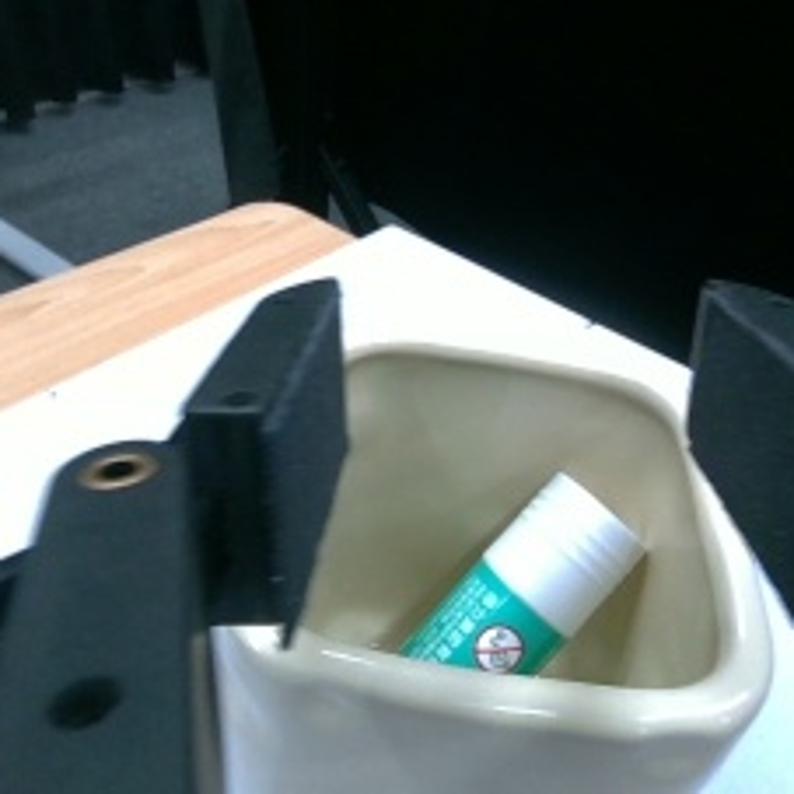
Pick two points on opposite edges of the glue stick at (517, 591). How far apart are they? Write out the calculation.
True span: about 2.4 cm
Edge pixels: (483, 560), (569, 637)
Span in the image = sqrt((569 - 483)^2 + (637 - 560)^2) = 115 px
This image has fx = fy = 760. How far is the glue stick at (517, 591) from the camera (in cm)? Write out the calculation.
Depth = focal length * true span / span in the image = 760 * 2.4 / 115 = 15.9 cm
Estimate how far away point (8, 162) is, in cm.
182.4
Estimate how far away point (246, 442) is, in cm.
7.2
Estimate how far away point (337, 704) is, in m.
0.10
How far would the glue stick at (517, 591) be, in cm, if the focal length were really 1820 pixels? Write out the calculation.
Depth = focal length * true span / span in the image = 1820 * 2.4 / 115 = 38.0 cm
